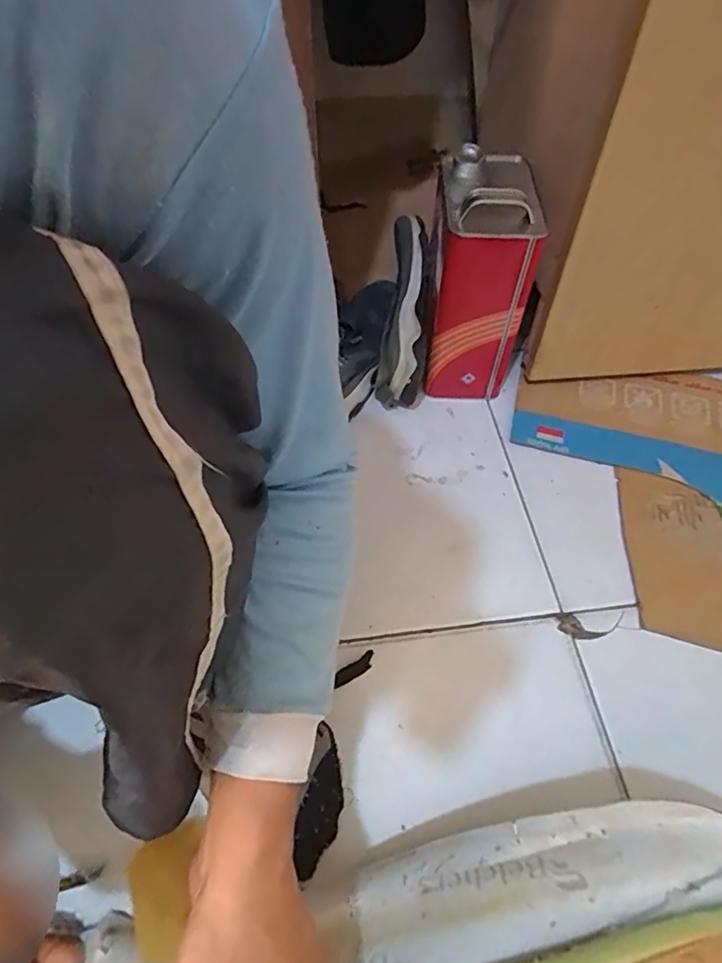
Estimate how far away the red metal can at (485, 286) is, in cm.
69.5
